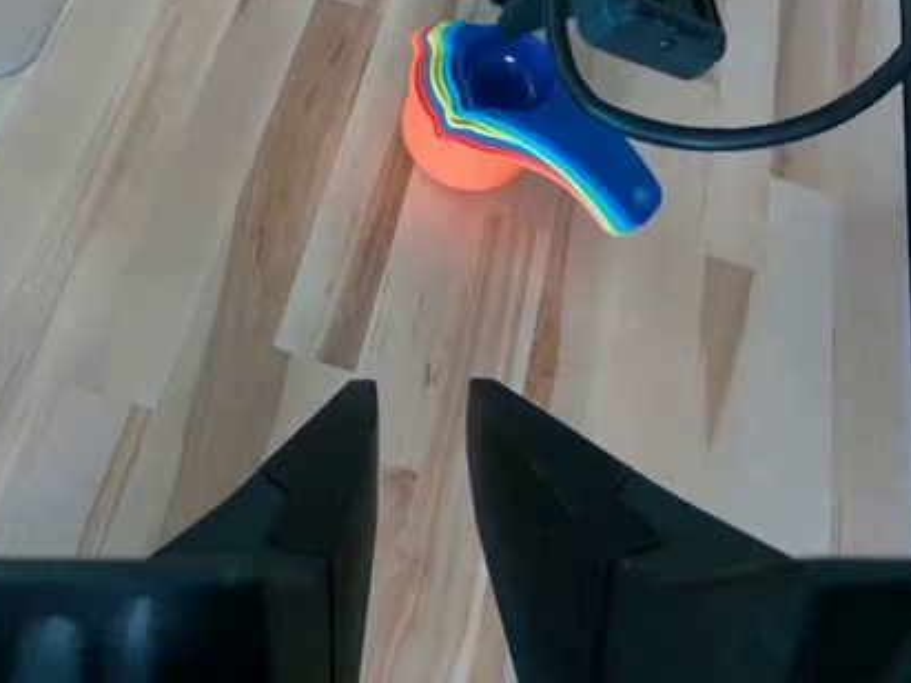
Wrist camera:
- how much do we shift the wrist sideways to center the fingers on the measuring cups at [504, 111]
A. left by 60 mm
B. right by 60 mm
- B.
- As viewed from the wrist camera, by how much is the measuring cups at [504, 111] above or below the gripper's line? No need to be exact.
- Up by 16 mm.
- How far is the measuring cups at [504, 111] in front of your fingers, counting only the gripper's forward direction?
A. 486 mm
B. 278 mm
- B.
